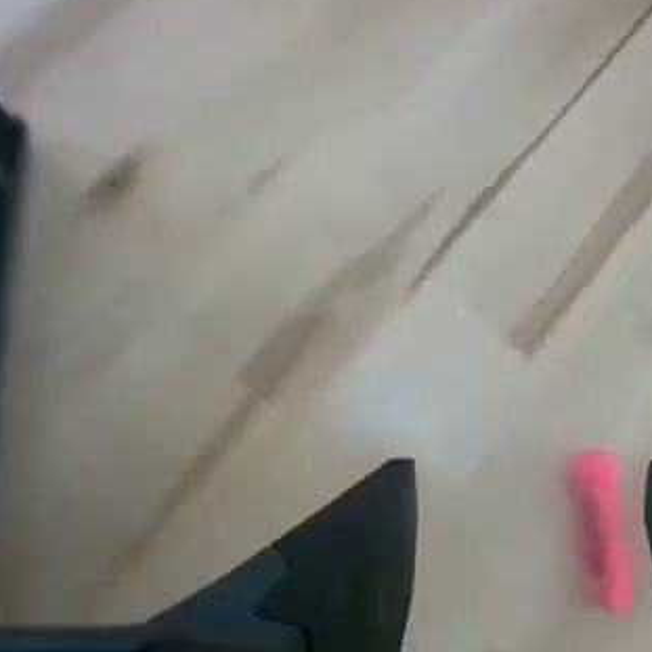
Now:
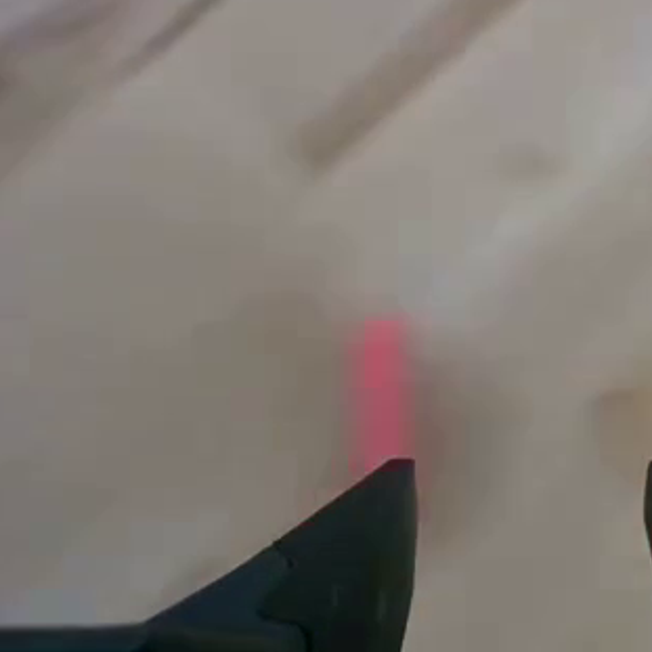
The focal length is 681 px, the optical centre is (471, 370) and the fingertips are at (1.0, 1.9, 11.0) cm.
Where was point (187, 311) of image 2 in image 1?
[455, 465]
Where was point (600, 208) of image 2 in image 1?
out of view
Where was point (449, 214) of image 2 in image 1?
[620, 370]
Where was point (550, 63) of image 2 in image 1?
out of view
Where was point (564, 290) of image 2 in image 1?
out of view
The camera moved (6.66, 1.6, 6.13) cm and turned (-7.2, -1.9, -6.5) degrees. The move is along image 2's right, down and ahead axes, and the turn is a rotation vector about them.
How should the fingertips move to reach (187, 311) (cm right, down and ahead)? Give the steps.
Same point in image 1: (455, 465)
Lens distortion: small
With the camera's turn undone = (455, 465) rotated by (7.2, 1.9, 6.5) degrees = (472, 378)
Shift in x = 472 - 187 = 285 px
Pixels from centre = 472 - 471 = 1 px
Depth = (focal length * move right - pixels from centre * move ahead) / shift = (681 * 6.66 - 1 * 6.13) / 285 = (4535.46 - 6.13) / 285 = 4529.33 / 285 = 15.9 cm
Right of the camera = (x - centre x) * depth / focal length = (187 - 471) * 15.9 / 681 = -6.6 cm
Down from the camera = (y - centre y) * depth / focal length = (311 - 370) * 15.9 / 681 = -1.4 cm
From the fingertips = (right, down, depth) - fingertips = (-6.6, -1.4, 15.9) - (1.0, 1.9, 11.0) = (-7.6, -3.3, 4.9) cm
Between the fingers? no
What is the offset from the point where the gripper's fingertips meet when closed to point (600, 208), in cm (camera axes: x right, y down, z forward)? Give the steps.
Same point in image 1: out of view, so can't triangulate
Estimated depth ~ 18.2 cm
Right of the camera = (x - centre x) * depth / focal length = (600 - 471) * 18.2 / 681 = 3.4 cm
Down from the camera = (y - centre y) * depth / focal length = (208 - 370) * 18.2 / 681 = -4.3 cm
From the fingertips = (right, down, depth) - fingertips = (3.4, -4.3, 18.2) - (1.0, 1.9, 11.0) = (2.4, -6.2, 7.2) cm
Between the fingers? no
